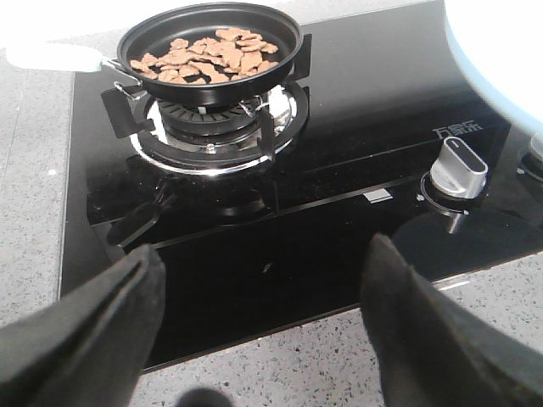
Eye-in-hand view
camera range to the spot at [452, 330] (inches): 3
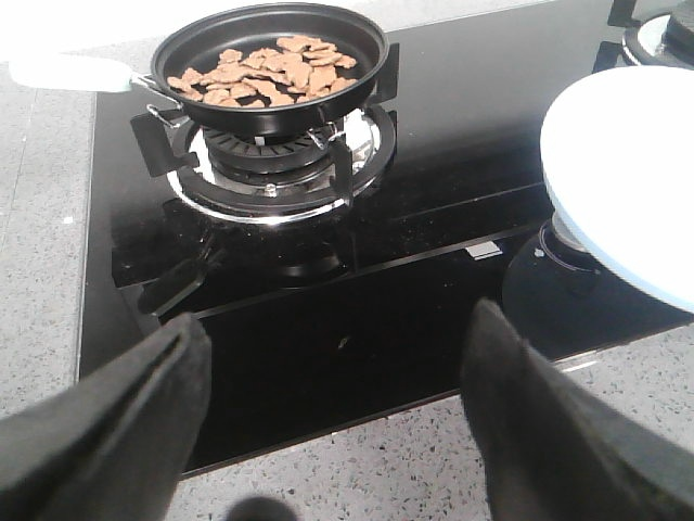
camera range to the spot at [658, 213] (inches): 11
